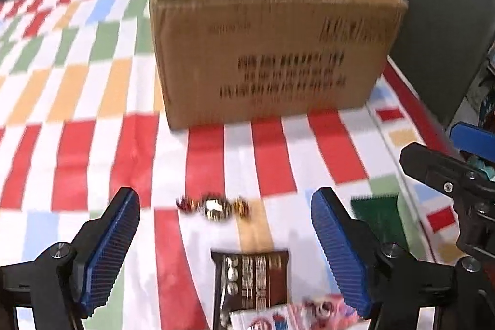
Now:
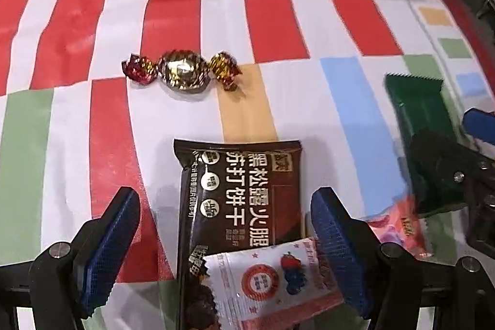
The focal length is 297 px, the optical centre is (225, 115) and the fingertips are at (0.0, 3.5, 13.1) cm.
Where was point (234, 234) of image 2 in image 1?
[246, 302]
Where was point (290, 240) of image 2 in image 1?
[279, 305]
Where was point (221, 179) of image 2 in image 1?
[239, 272]
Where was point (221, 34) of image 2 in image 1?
[238, 180]
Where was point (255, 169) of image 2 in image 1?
[259, 266]
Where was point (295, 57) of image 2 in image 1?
[287, 191]
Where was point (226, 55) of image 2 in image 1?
[241, 198]
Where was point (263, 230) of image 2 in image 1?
[263, 300]
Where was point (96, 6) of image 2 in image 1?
[149, 151]
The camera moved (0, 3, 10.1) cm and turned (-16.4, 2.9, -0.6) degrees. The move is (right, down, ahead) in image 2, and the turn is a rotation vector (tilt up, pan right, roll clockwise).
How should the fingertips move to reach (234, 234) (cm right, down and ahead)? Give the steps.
In image 1: (246, 302)
Lens distortion: too large to triangulate
Estimated depth ≈ 11.8 cm
Right of the camera ≈ 0.4 cm
Down from the camera ≈ 5.0 cm
From the fingertips = (right, down, depth) - fingertips = (0.4, 5.0, 11.8) - (0.0, 3.5, 13.1) = (0.4, 1.5, -1.3) cm
Between the fingers? maybe
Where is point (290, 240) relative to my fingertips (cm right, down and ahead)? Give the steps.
In image 1: (279, 305)
Lens distortion: too large to triangulate
Estimated depth ≈ 12.0 cm
Right of the camera ≈ 2.9 cm
Down from the camera ≈ 5.5 cm
From the fingertips = (right, down, depth) - fingertips = (2.9, 5.5, 12.0) - (0.0, 3.5, 13.1) = (2.9, 2.0, -1.1) cm
Between the fingers? maybe
